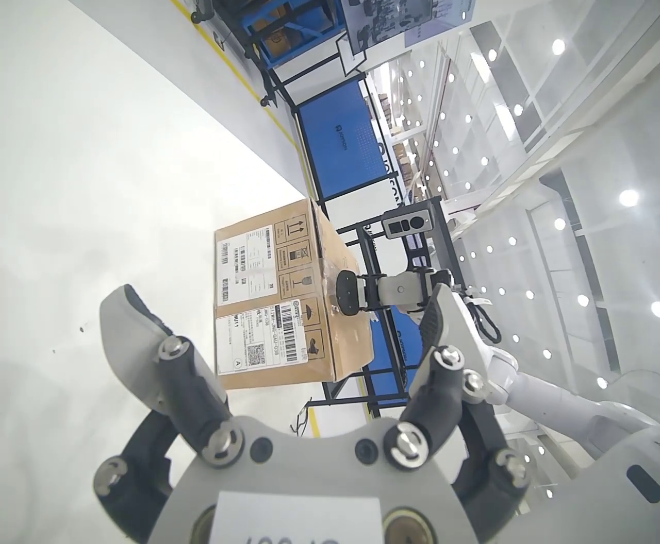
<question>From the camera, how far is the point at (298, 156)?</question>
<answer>Roughly 3363 millimetres</answer>
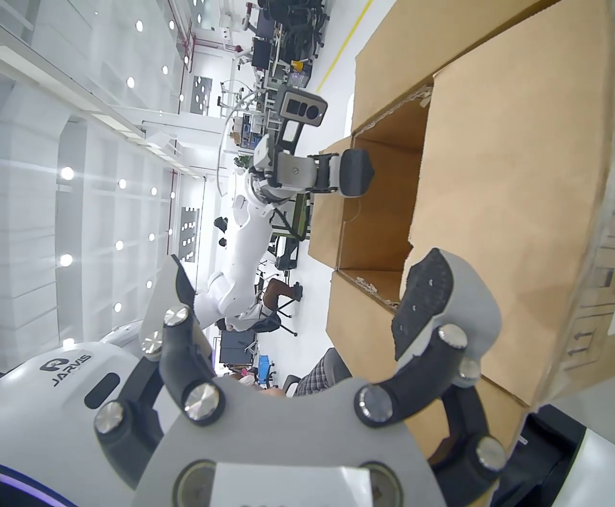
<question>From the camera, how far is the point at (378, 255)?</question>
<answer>Roughly 436 millimetres</answer>
